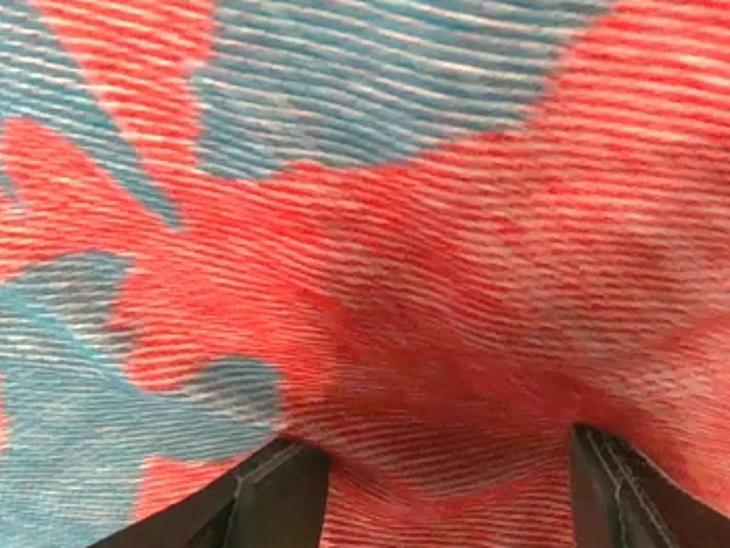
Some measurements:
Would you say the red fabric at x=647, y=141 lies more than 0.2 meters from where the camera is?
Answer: No.
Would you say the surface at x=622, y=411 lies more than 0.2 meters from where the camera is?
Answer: No.
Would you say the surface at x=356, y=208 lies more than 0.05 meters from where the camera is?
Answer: Yes.
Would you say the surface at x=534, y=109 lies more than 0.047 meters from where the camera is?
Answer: Yes.
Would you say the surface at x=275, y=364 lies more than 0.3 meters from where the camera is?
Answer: No.
